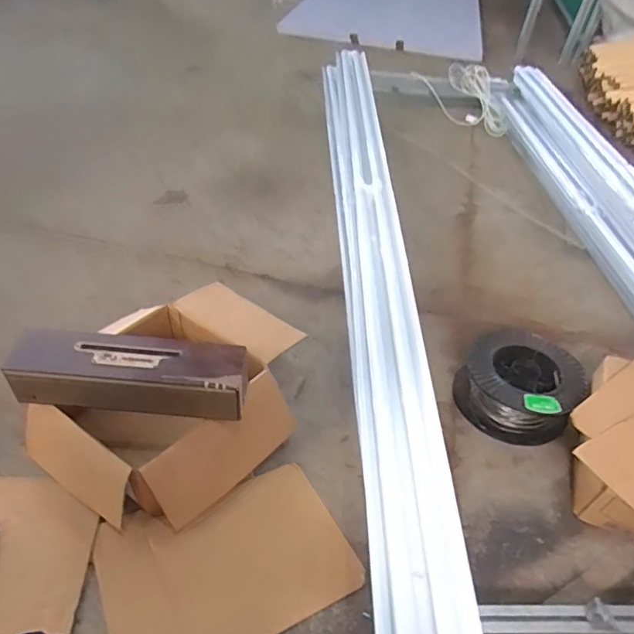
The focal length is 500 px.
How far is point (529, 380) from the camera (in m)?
0.97
